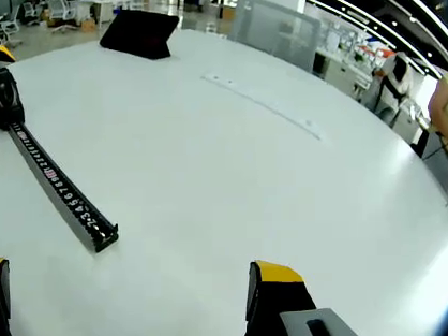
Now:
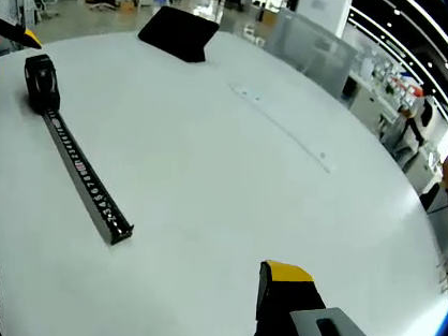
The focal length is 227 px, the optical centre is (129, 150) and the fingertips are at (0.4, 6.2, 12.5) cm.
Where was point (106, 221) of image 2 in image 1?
[86, 226]
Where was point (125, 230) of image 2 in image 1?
[109, 232]
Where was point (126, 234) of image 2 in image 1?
[110, 237]
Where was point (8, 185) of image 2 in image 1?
out of view
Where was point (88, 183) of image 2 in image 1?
[60, 189]
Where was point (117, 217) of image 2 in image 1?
[97, 220]
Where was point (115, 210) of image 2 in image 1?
[94, 213]
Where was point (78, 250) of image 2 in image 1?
[61, 260]
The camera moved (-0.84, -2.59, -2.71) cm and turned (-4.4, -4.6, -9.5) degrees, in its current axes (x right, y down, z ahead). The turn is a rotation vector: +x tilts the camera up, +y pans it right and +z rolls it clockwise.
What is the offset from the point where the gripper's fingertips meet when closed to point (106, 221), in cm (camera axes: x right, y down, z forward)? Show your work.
Match in image 1: (86, 226)
Lens distortion: small
With the camera's turn undone = (86, 226) rotated by (4.4, 4.6, 9.5) degrees = (95, 200)
Shift in y = 200 - 221 = -21 px
Pixels from centre = 200 - 150 = 50 px
Depth = (focal length · move down - pixels from centre · move ahead) / shift = (227 · (-2.59) - 50 · (-2.71)) / (-21) = (-587.93 - (-135.5)) / (-21) = -452.43 / (-21) = 21.5 cm
Right of the camera ≈ -2.3 cm
Down from the camera ≈ 7.0 cm
From the fingertips = (right, down, depth) - fingertips = (-2.3, 7.0, 21.5) - (0.4, 6.2, 12.5) = (-2.7, 0.8, 9.0) cm
If I closed now, would that point be between the fingertips? no
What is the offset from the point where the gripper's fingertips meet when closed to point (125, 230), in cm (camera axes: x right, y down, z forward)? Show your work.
Match in image 1: (109, 232)
Lens distortion: small
With the camera's turn undone = (109, 232) rotated by (4.4, 4.6, 9.5) degrees = (116, 210)
Shift in y = 210 - 230 = -20 px
Pixels from centre = 210 - 150 = 60 px
Depth = (focal length · move down - pixels from centre · move ahead) / shift = (227 · (-2.59) - 60 · (-2.71)) / (-20) = (-587.93 - (-162.6)) / (-20) = -425.33 / (-20) = 21.3 cm
Right of the camera ≈ -0.4 cm
Down from the camera ≈ 7.8 cm
From the fingertips = (right, down, depth) - fingertips = (-0.4, 7.8, 21.3) - (0.4, 6.2, 12.5) = (-0.8, 1.6, 8.8) cm
If I closed now, would that point be between the fingertips? no
